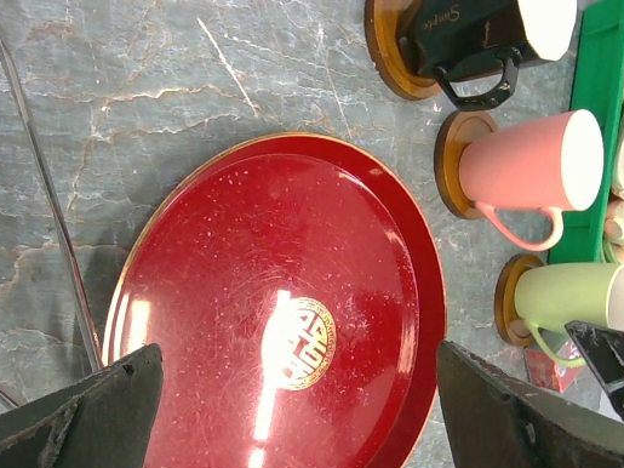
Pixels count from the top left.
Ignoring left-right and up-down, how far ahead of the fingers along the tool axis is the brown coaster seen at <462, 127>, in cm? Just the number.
33.2
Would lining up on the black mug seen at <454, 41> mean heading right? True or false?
True
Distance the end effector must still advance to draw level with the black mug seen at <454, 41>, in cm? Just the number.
28.5
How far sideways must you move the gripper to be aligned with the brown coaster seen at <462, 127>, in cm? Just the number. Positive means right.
+15.5
